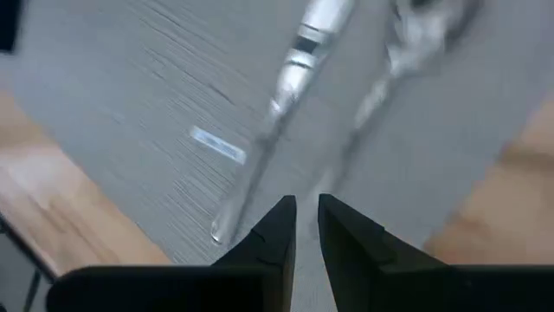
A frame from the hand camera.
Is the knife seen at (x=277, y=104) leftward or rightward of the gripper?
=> left
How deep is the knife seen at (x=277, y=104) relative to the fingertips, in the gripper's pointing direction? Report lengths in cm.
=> 8.5 cm
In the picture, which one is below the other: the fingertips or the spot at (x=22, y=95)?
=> the fingertips
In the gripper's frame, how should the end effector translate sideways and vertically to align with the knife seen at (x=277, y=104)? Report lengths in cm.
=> left by 1.2 cm and up by 2.5 cm
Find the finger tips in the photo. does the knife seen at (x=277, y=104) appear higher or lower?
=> higher
